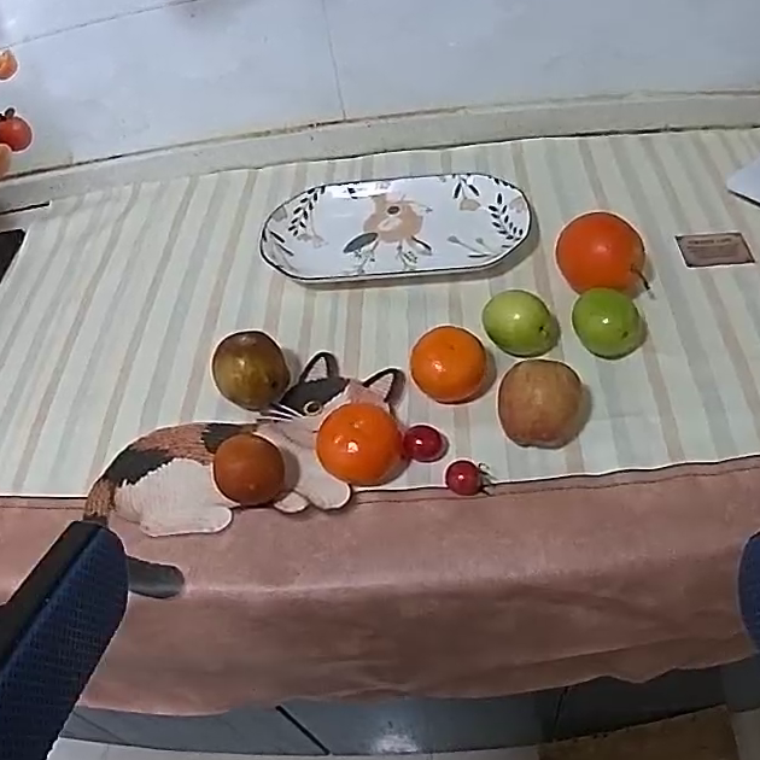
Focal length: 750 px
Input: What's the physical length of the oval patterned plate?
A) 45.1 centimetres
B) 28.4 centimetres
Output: B
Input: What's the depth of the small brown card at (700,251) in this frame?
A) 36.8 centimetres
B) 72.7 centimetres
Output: B
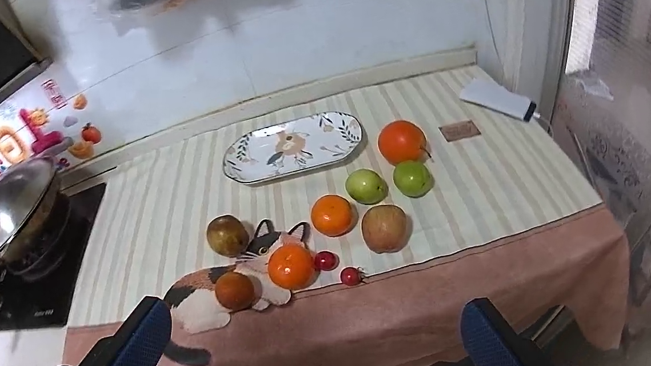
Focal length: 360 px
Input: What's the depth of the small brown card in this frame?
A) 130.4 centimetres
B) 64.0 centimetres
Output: B
